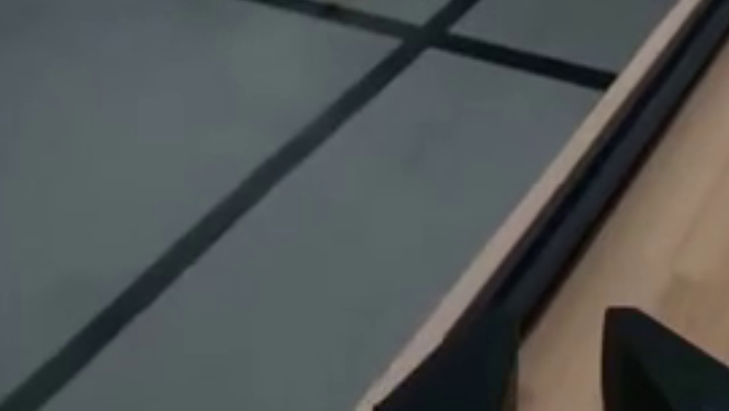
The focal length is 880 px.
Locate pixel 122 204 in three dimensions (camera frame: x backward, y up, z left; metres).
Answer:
(-1.893, 0.003, 0.489)

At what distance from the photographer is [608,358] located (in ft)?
0.324

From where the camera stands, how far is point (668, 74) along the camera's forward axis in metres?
0.421

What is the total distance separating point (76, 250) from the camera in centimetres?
181.7

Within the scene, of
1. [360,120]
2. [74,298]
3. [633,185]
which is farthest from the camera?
[360,120]

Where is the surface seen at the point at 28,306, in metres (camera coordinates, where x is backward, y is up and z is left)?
(-1.715, -0.187, 0.610)

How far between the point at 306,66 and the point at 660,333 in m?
2.106

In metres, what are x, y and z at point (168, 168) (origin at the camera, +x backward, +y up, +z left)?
(-1.953, 0.078, 0.410)

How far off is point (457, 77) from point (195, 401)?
0.954 meters

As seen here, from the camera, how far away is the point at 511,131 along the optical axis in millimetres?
1813

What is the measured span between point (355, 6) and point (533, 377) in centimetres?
210.2

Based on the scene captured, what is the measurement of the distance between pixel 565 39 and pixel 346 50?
0.536 m

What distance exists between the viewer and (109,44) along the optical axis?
2.430 m

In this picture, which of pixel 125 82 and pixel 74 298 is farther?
pixel 125 82

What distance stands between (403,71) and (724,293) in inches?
69.38

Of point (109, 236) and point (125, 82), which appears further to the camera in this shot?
point (125, 82)

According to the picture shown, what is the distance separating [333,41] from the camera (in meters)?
2.228

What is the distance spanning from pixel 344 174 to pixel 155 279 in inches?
16.48

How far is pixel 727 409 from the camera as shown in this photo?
0.073 m

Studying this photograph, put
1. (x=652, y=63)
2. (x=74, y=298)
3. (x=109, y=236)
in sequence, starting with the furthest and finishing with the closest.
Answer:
1. (x=109, y=236)
2. (x=74, y=298)
3. (x=652, y=63)

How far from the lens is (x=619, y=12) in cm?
208.6

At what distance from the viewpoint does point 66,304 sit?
1.699m

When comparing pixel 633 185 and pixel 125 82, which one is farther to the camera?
pixel 125 82
